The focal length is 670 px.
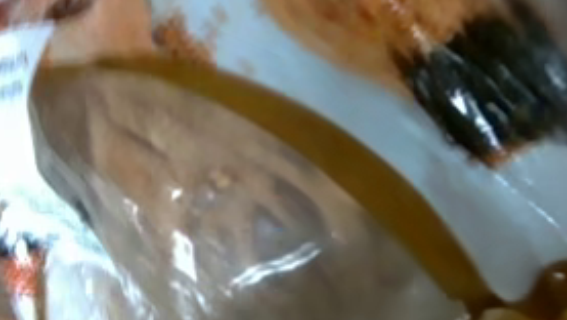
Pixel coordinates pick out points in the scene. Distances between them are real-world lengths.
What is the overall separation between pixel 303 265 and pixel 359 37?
2.8cm

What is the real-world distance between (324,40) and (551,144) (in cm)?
2.9

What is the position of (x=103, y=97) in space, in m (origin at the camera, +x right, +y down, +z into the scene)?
(-0.025, -0.008, 0.092)

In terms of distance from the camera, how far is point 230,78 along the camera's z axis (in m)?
0.08

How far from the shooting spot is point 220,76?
0.274 ft

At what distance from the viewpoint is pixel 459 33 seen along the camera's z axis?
0.253 ft

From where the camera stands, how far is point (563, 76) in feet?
0.26

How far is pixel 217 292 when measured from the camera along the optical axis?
8.3 centimetres

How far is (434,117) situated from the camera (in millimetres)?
78

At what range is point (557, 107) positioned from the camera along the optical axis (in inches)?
3.07

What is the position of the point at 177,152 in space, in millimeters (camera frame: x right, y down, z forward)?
(-14, -1, 86)

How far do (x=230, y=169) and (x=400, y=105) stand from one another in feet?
0.07

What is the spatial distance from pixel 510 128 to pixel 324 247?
0.03 meters

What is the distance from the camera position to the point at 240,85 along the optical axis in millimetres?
83

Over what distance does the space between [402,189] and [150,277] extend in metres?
0.04

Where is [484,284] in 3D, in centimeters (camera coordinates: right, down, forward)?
(2.3, 1.5, 7.7)

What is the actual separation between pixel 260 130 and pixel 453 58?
0.02 m

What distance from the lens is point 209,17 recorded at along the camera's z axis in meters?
0.09
